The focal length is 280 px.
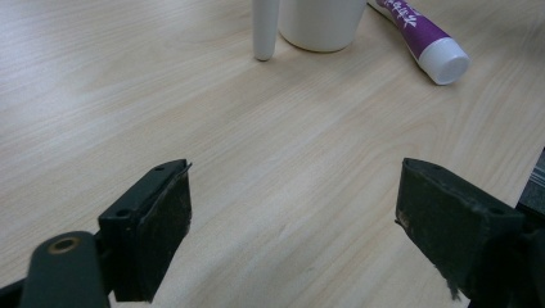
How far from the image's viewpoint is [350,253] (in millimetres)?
134

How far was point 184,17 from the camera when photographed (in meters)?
0.263

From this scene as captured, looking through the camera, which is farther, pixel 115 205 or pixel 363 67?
pixel 363 67

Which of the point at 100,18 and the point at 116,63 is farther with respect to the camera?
the point at 100,18

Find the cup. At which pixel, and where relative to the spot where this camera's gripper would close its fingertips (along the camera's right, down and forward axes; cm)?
[319,22], offset (2.7, -11.2, 10.6)

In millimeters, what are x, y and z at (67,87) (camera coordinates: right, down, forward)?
(-140, -45, 189)

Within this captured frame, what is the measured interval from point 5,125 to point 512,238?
23.8 centimetres

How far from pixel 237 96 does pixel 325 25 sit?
0.095m

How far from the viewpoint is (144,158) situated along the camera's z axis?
15.8 centimetres

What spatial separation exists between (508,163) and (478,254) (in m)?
0.158

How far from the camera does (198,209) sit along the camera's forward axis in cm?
14.2

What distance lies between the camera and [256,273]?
0.125 metres

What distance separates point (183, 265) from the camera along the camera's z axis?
0.408 ft

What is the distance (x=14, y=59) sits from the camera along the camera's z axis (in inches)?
7.97

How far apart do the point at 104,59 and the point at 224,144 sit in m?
0.126

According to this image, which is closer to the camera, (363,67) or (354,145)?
(354,145)

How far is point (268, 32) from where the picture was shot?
208 mm

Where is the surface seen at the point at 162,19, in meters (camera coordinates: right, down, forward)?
(-0.102, -0.124, 0.256)
